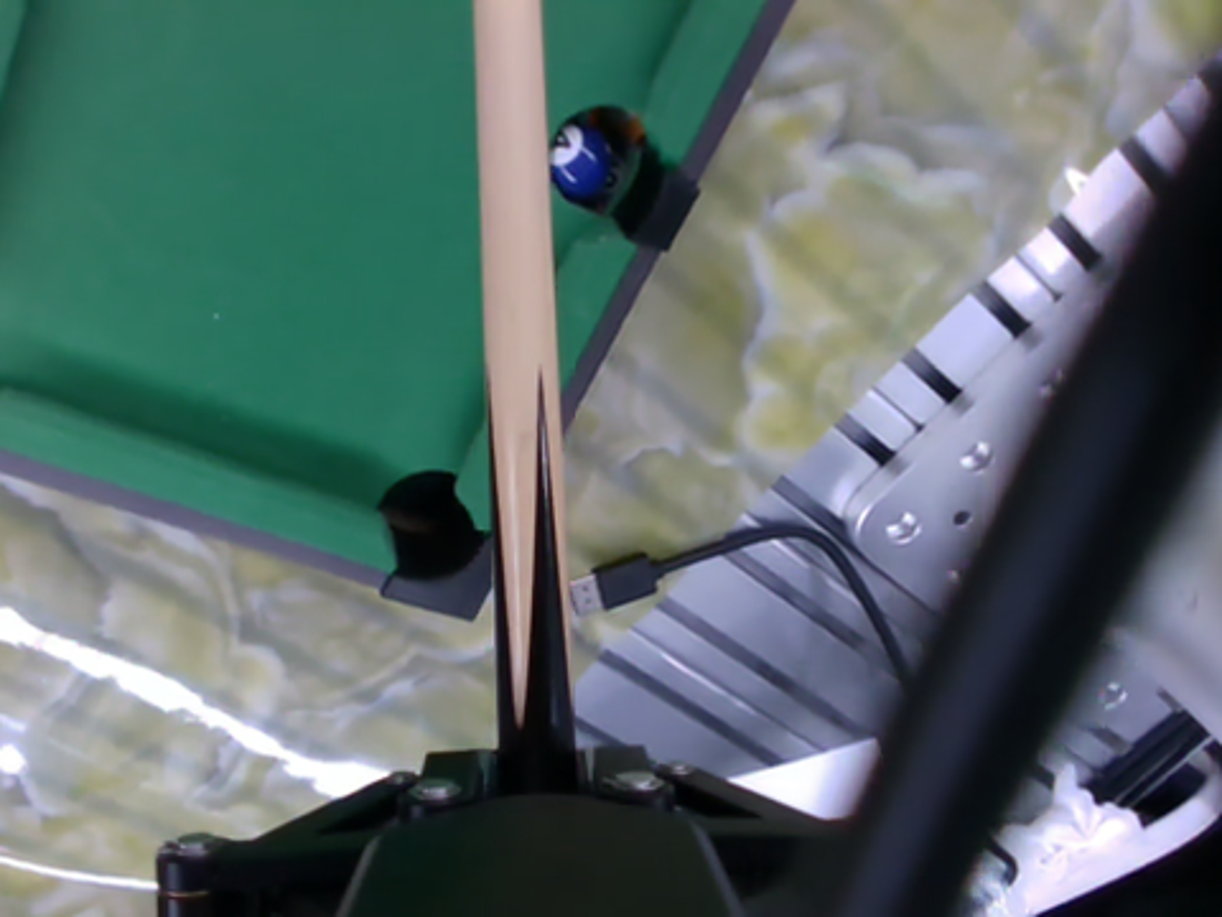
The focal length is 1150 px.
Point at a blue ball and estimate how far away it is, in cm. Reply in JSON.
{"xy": [581, 156], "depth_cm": 38.7}
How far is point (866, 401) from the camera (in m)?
0.516
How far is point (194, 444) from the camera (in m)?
0.408
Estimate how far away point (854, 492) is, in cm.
54.0
